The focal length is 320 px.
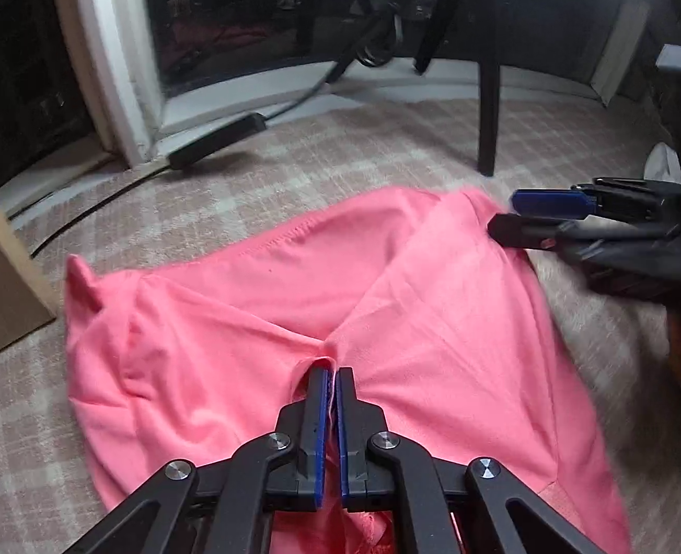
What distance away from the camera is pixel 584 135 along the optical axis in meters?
0.308

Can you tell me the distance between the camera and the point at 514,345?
13.4cm

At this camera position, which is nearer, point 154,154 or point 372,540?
point 372,540

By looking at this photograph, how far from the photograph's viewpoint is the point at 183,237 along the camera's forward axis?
0.161 meters

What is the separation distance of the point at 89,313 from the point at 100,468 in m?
0.074

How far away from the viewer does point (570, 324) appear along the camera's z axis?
15.0 cm

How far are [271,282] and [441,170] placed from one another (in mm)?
143

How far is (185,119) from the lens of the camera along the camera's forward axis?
217 millimetres

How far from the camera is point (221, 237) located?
162 mm

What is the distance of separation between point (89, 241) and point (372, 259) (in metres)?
0.172

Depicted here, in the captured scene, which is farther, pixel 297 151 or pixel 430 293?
pixel 297 151

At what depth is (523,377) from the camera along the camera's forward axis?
0.126 meters

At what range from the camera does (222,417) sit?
0.352 ft

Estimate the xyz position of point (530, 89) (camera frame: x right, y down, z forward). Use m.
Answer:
(0.281, -0.280, 0.358)

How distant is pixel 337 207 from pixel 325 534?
150 millimetres

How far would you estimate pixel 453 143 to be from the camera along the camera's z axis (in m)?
0.230

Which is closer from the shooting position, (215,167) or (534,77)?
(215,167)

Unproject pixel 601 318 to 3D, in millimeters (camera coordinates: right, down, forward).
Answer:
(167, 24, 154)

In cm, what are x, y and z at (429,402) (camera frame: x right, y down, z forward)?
(3.5, 4.8, 11.4)

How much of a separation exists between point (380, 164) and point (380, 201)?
1.88 inches

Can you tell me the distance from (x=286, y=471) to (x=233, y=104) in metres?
0.263

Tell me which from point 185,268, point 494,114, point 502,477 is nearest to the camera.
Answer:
point 502,477

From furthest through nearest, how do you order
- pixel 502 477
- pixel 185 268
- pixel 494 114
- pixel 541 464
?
pixel 494 114 → pixel 185 268 → pixel 541 464 → pixel 502 477
